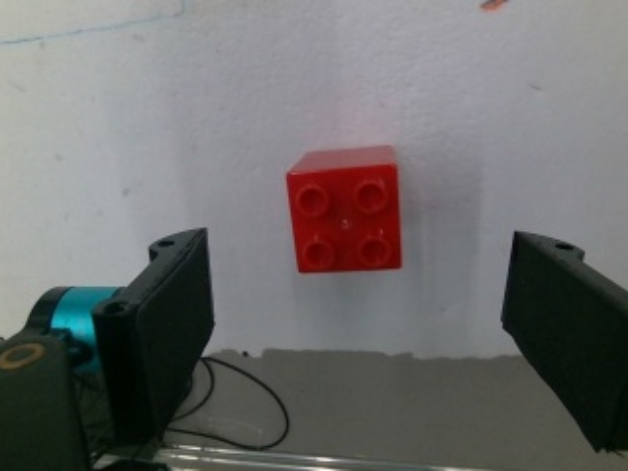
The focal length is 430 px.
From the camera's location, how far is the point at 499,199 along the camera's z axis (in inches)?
5.94

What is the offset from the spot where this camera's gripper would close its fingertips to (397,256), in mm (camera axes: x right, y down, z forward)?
(14, -2, 8)

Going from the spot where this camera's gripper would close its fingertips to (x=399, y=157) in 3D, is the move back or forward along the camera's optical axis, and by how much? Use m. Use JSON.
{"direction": "forward", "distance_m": 0.037}

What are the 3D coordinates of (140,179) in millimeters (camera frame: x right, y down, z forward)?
(-68, -22, 166)

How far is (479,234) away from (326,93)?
0.075 metres

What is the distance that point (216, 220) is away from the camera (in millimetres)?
167

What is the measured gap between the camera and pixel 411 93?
0.143 metres

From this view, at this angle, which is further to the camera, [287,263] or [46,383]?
[287,263]

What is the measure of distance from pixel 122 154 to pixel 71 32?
0.045m

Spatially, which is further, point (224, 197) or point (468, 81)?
point (224, 197)

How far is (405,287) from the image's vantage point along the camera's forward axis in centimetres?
16.6

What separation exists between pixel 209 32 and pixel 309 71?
37 mm

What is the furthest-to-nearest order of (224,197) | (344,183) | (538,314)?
(224,197), (344,183), (538,314)

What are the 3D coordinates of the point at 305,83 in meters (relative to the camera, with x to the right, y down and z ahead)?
(-0.003, -0.052, 0.146)

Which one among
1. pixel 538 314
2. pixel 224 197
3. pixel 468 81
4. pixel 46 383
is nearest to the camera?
pixel 46 383

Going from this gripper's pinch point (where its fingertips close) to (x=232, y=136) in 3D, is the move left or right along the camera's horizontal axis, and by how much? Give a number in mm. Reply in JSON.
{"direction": "left", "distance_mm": 40}

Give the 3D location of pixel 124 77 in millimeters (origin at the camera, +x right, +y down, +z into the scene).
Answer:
(-69, -57, 154)

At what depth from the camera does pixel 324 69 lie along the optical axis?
0.472 ft

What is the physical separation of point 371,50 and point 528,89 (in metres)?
0.053

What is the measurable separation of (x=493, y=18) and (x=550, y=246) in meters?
0.083

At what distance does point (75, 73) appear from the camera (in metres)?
0.156

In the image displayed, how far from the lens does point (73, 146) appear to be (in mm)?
166

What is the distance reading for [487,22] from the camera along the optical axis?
133mm

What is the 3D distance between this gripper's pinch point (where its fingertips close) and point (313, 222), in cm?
1.7

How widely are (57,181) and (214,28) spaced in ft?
0.293

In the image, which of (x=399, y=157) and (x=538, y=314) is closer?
(x=538, y=314)

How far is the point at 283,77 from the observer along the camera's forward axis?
0.147 metres
